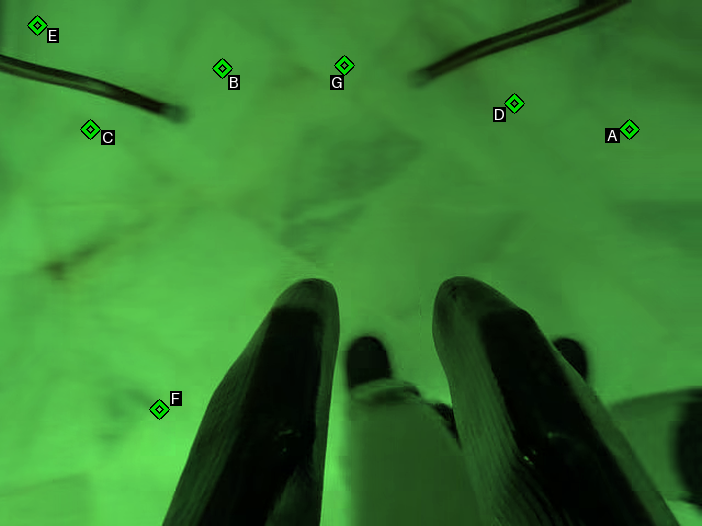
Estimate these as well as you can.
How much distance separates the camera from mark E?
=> 77.8 cm
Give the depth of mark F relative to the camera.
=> 67.2 cm
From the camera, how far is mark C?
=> 75.4 cm
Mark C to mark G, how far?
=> 44.7 cm
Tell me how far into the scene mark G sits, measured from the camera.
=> 74.4 cm
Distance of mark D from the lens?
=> 74.5 cm
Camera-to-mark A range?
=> 75.7 cm
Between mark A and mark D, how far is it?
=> 20.4 cm
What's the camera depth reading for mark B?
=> 75.3 cm
